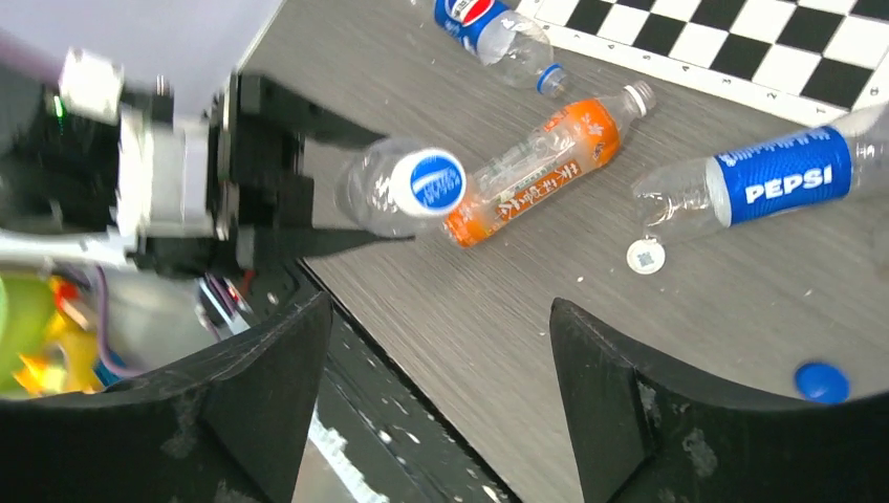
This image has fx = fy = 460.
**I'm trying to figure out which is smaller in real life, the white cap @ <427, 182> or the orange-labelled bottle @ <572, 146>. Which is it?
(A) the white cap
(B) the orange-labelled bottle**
(A)

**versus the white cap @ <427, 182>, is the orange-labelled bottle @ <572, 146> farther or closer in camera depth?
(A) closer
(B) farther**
(B)

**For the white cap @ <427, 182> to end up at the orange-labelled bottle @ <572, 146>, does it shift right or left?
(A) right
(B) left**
(A)

